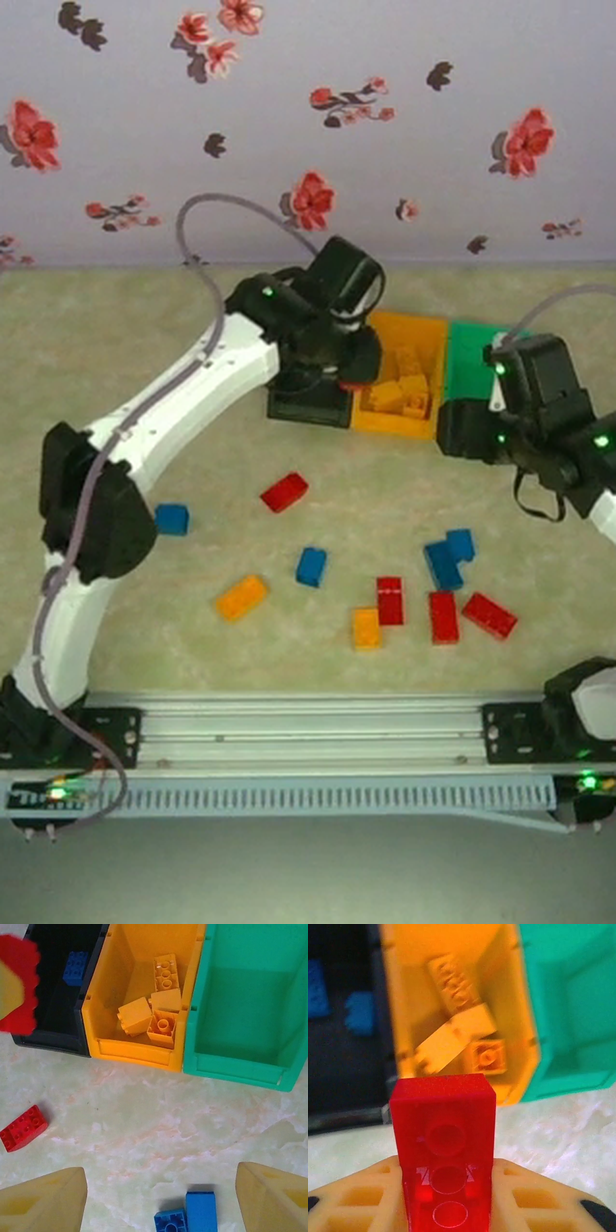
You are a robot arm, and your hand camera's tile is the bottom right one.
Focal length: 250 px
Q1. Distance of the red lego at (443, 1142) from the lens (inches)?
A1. Somewhere near 3.0 in.

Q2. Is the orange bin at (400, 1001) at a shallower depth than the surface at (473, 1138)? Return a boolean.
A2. false

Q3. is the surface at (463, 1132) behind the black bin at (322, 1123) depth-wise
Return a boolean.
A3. false

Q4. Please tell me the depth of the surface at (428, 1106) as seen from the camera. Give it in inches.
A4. The surface at (428, 1106) sits about 2.9 in away.

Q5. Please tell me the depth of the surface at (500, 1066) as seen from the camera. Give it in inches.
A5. Somewhere near 10.0 in.

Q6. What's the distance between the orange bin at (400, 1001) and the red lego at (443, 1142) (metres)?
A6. They're about 0.148 m apart.

